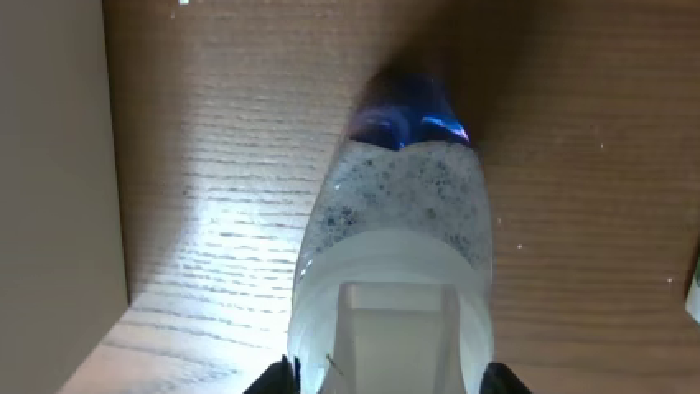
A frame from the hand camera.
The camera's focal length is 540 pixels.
Q: depth of point column 582, row 225 relative to point column 366, row 243, how much more
Options: 22.4 cm | 14.8 cm | 9.7 cm
A: 9.7 cm
Q: is point column 269, row 27 behind point column 145, row 353 depth-wise
Options: No | Yes
A: No
Q: Estimate the real-world distance between point column 269, row 27 and point column 582, row 225.
Options: 26.3 cm | 5.0 cm | 8.7 cm | 15.1 cm
A: 15.1 cm
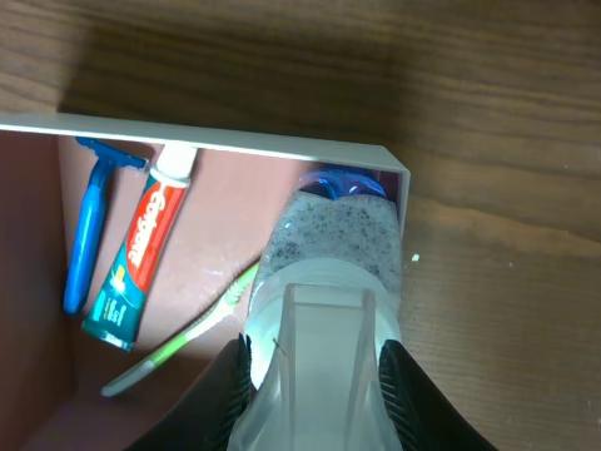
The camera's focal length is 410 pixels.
Q: depth of point column 596, row 94 relative to point column 266, row 430, how much more
Options: 19.7 cm | 29.9 cm | 12.9 cm
A: 12.9 cm
Q: is point column 496, row 400 behind point column 9, row 278 depth-wise
Options: Yes | No
A: Yes
Q: Estimate the real-world distance between point column 266, row 430 and point column 496, row 400.
Options: 10.6 cm | 16.0 cm | 7.0 cm | 24.0 cm
A: 24.0 cm
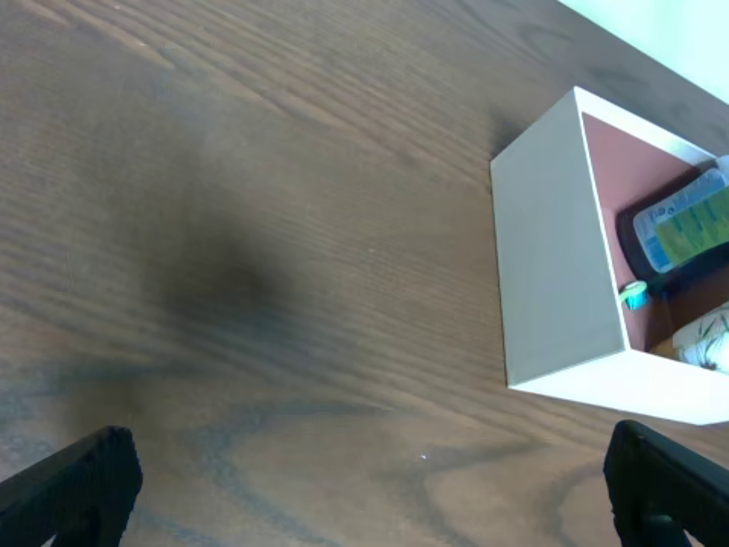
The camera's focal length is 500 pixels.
Q: depth of point column 459, row 330 relative to point column 254, row 429, how much more
Options: 4.2 cm | 8.1 cm
A: 8.1 cm
Q: is point column 319, row 123 behind point column 126, row 388 depth-wise
Options: Yes | No
A: Yes
Q: Estimate the real-world distance between point column 685, row 494 and point column 29, row 195.
Options: 13.5 cm | 28.1 cm | 19.5 cm | 40.6 cm
A: 28.1 cm
